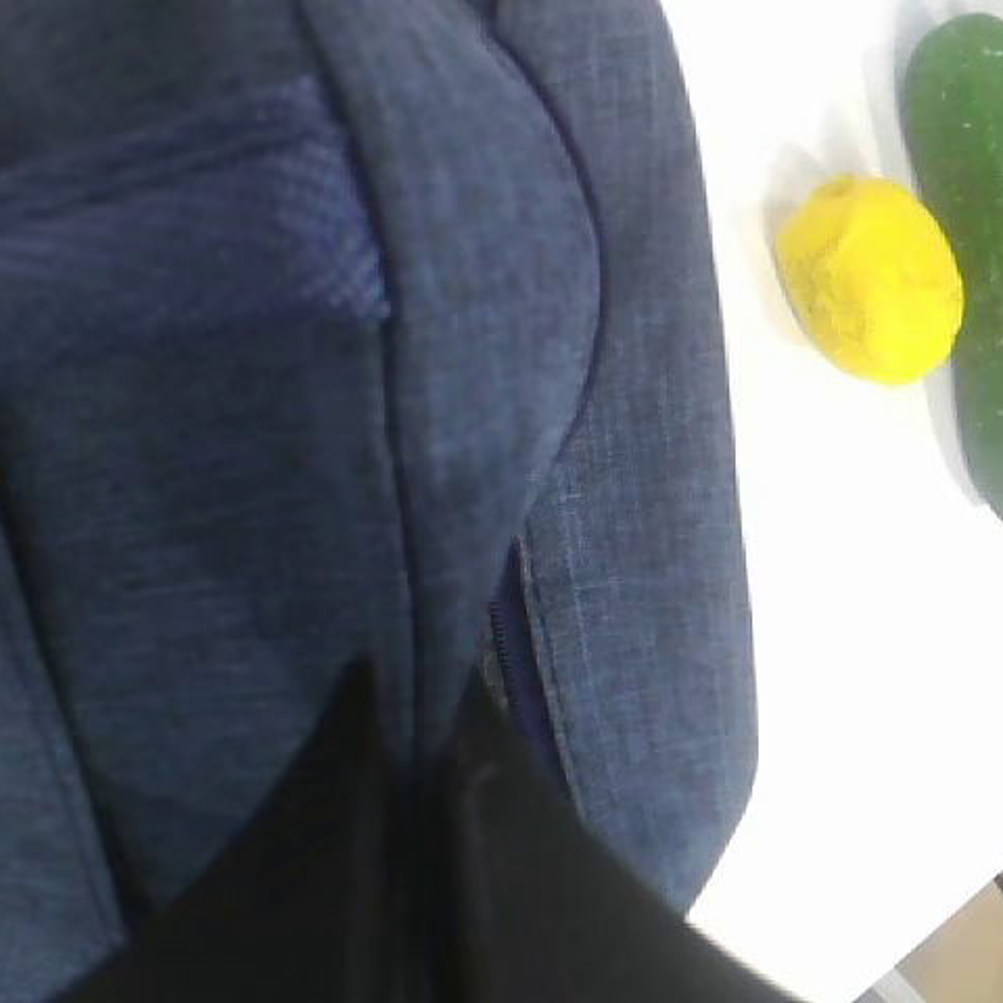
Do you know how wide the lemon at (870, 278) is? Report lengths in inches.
2.6in
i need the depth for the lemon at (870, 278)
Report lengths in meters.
0.302m
